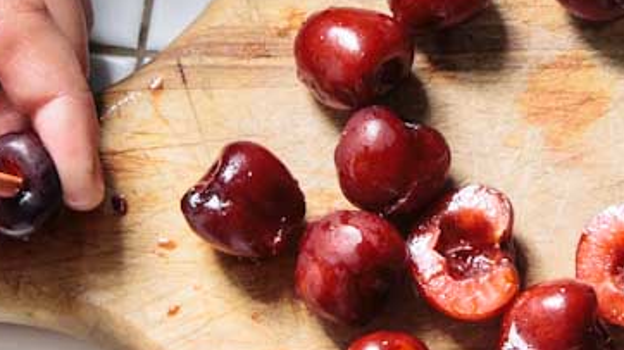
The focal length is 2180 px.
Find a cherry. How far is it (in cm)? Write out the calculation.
Position in the image: (466, 254)
Endpoints: (459, 319), (474, 185)
Span in the image = √((474 − 459)² + (319 − 185)²) = 135 px
Real span ≈ 3.1 cm
Depth = focal length × real span ÷ span in the image = 2180 × 3.1 ÷ 135 = 50.1 cm
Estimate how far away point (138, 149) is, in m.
0.513
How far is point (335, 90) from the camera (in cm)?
50.4
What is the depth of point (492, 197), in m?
0.500
